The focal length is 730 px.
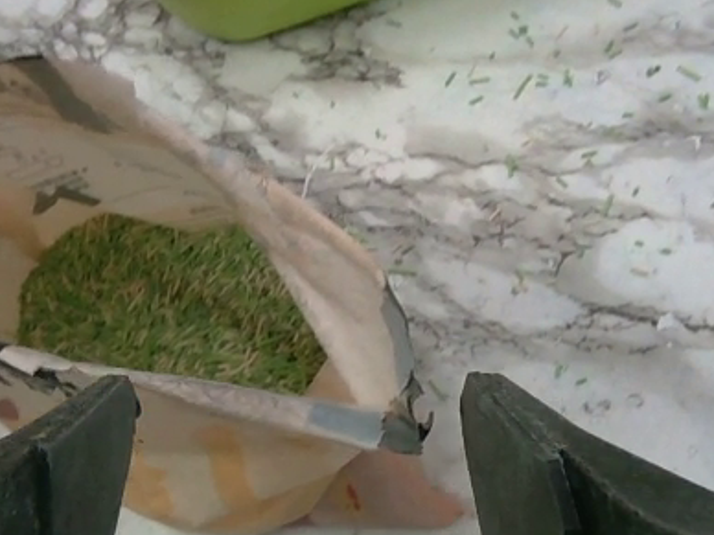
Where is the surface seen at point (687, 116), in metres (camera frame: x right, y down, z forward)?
(0.155, -0.071, 0.348)

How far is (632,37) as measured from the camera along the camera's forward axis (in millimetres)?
375

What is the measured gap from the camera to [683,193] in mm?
333

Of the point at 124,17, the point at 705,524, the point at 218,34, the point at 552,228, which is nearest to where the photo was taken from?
the point at 705,524

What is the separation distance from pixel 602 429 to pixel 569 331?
0.045 metres

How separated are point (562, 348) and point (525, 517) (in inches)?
8.71

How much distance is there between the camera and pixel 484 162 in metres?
0.370

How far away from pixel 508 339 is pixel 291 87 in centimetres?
20.2

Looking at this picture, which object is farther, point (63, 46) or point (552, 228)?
point (63, 46)

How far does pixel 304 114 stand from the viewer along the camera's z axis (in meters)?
0.418

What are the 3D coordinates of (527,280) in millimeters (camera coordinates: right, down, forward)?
(78, 6, 337)

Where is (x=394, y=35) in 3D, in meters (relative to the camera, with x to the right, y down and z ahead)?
(0.021, -0.133, 0.422)

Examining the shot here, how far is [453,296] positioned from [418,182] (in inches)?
2.65

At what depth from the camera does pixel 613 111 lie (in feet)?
1.183

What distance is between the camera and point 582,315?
32.2cm

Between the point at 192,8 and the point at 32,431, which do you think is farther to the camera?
the point at 192,8

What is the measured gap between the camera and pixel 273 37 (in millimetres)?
450

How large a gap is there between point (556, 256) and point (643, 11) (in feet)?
0.471

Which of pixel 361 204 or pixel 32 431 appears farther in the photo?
pixel 361 204

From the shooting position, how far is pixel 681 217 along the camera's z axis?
1.077 ft

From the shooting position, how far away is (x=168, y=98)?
0.457 m

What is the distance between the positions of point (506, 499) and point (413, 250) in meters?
0.247

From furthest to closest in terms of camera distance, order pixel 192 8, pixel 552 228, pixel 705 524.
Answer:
pixel 192 8 → pixel 552 228 → pixel 705 524
